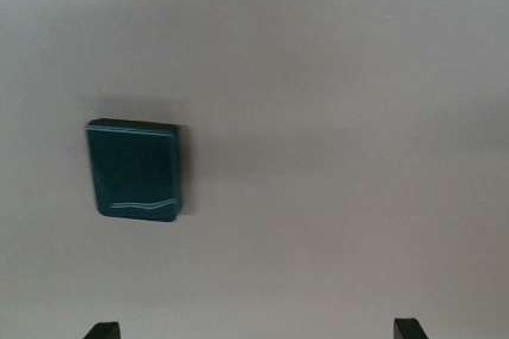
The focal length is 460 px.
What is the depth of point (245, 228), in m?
0.40
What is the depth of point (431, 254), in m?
0.40
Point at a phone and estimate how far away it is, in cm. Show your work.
Pixel: (136, 168)
Opposite edges: (91, 170), (181, 170)
Size in the image = 181 - 91 = 90 px
True size ~ 7.2 cm
Distance = focal length * true size / size in the image = 460 * 7.2 / 90 = 36.8 cm
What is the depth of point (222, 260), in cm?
42.2
